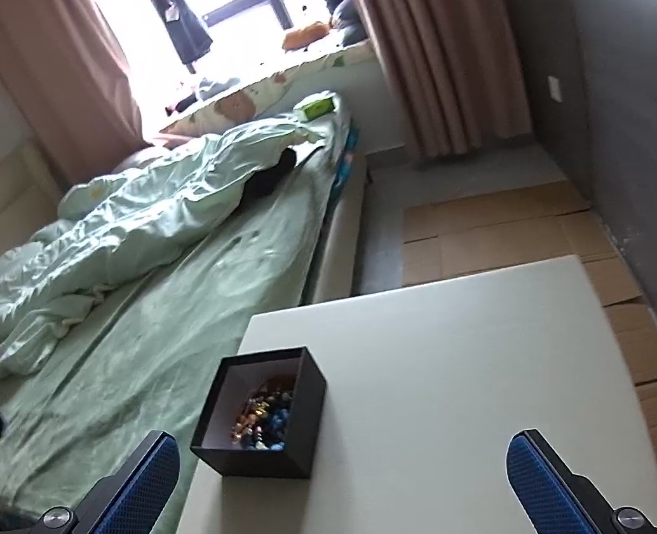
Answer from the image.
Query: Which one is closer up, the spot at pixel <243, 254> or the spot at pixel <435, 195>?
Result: The spot at pixel <243, 254>
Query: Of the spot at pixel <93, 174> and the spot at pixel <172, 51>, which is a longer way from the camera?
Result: The spot at pixel <172, 51>
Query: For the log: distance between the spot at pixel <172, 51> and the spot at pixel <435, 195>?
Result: Approximately 7.2 ft
